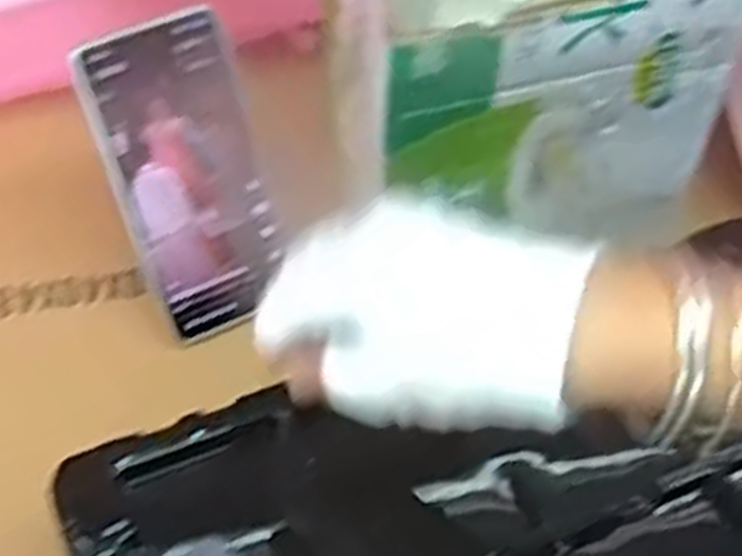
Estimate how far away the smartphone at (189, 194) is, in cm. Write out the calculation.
Edges: (140, 25), (241, 323)
Actual span across the line of sight ~ 16.6 cm
Span in the image = sqrt((241 - 140)**2 + (323 - 25)**2) = 315 px
Focal length ~ 1120 px
Depth = focal length * actual span / span in the image = 1120 * 16.6 / 315 = 59.0 cm
